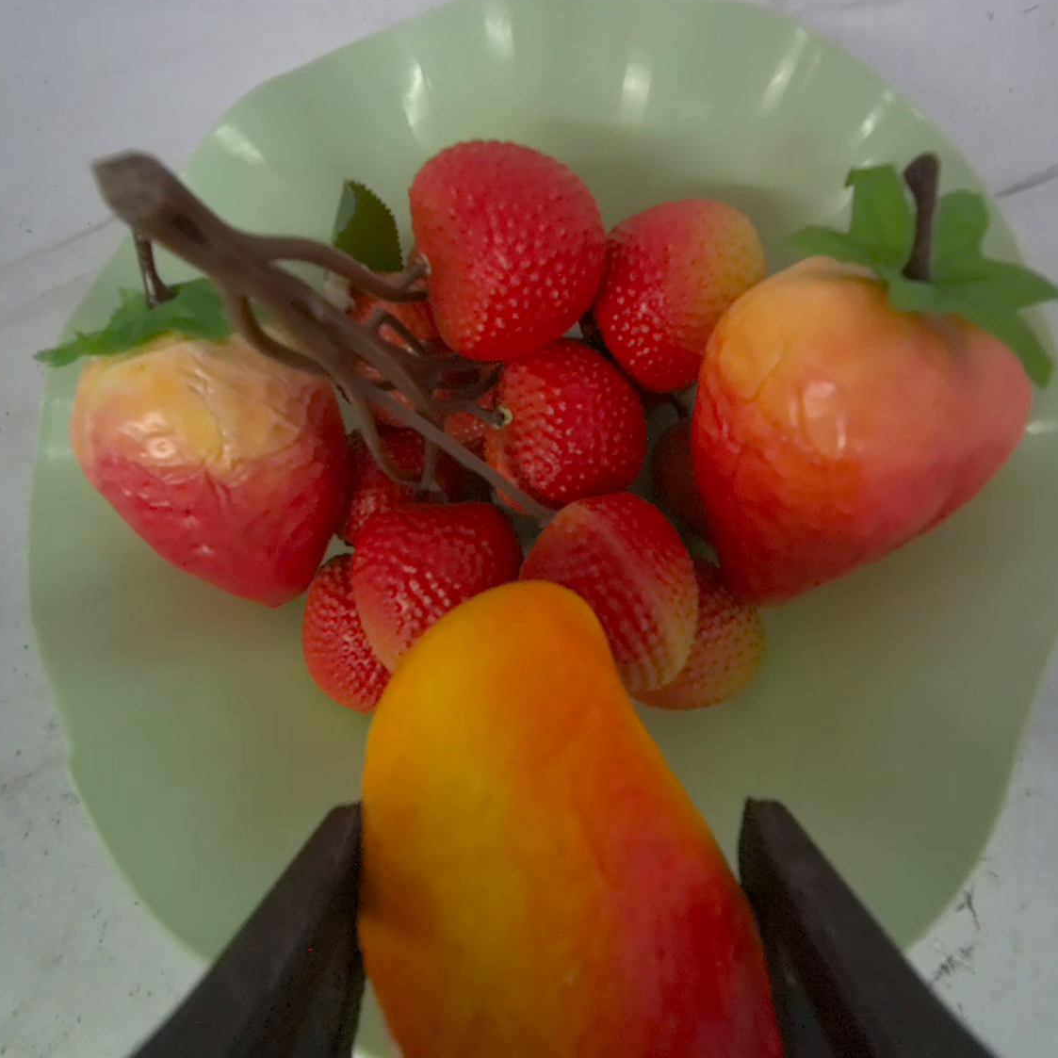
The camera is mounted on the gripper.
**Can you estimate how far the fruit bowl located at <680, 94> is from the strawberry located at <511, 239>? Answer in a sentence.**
The segment joining the strawberry located at <511, 239> and the fruit bowl located at <680, 94> has a length of 0.082 m.

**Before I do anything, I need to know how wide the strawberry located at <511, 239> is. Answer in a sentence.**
The true width of the strawberry located at <511, 239> is 0.034 m.

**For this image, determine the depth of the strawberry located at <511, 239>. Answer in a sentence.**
The range from the camera to the strawberry located at <511, 239> is 0.116 m.

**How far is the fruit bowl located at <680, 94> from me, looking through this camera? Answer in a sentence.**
The camera's distance to the fruit bowl located at <680, 94> comes out to 0.165 m.

